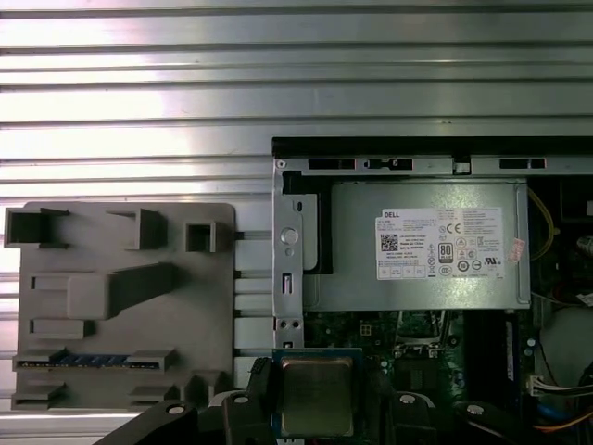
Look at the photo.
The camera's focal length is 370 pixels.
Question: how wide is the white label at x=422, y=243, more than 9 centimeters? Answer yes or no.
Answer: no

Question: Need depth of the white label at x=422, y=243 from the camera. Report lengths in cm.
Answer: about 22.1 centimeters

